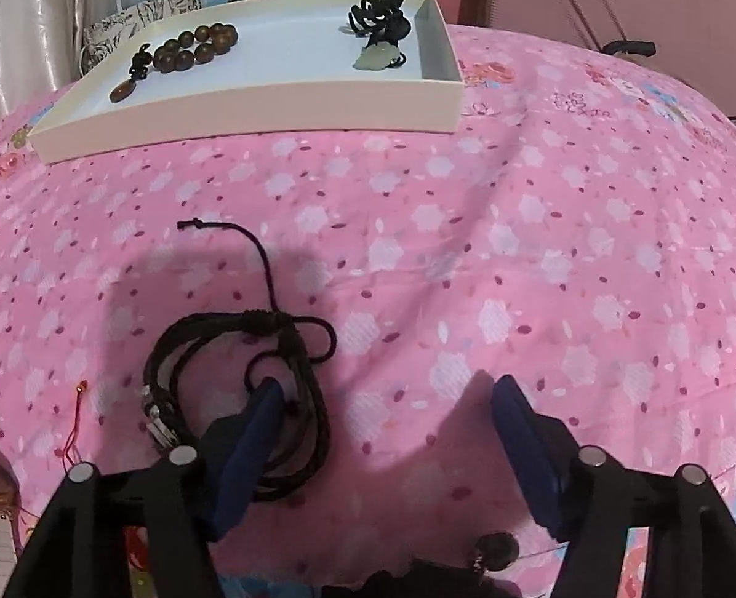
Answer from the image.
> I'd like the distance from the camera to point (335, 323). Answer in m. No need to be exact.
~0.14 metres
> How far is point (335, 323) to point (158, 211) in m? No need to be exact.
~0.12 metres
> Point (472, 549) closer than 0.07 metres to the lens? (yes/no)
No
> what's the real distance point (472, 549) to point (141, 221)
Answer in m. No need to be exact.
~0.21 metres
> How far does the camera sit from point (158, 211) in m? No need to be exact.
~0.18 metres
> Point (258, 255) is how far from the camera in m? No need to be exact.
~0.16 metres
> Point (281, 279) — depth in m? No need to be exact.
~0.15 metres
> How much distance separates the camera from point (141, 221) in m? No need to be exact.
~0.17 metres
